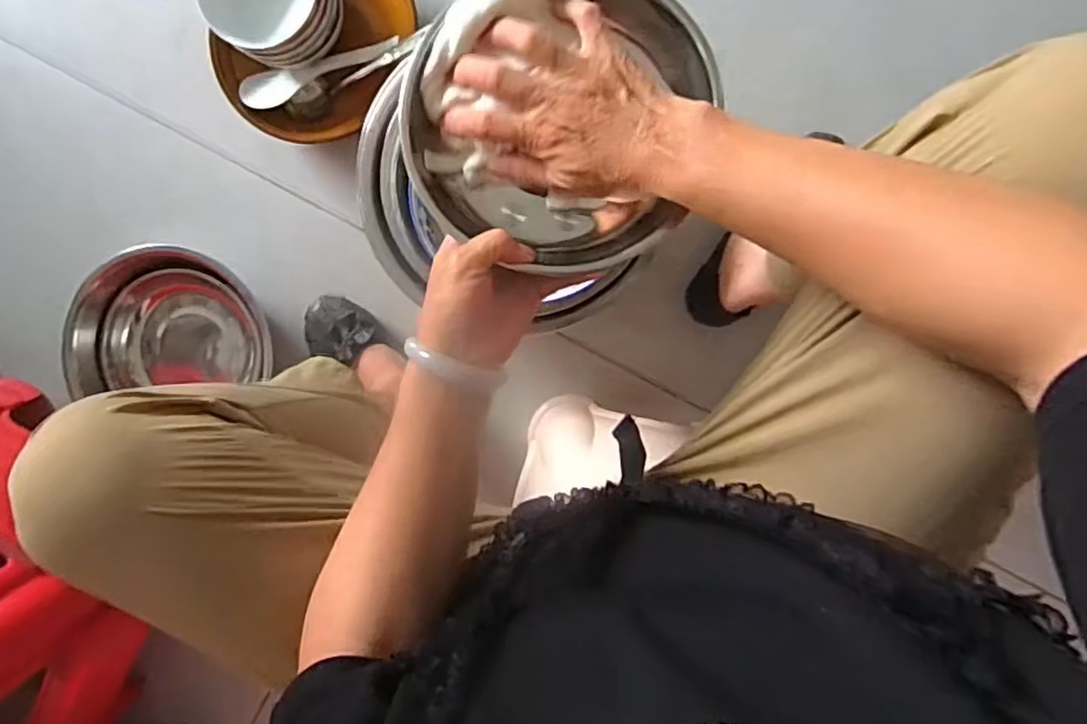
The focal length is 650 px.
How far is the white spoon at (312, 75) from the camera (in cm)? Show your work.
Opposite edges: (237, 95), (413, 47)
Real span parallel to the image plane ≈ 21.3 cm
Apparent span = √((413 - 237)² + (95 - 47)²) = 182 px
Distance from the camera = focal length · real span / apparent span = 650 · 21.3 / 182 = 76.1 cm
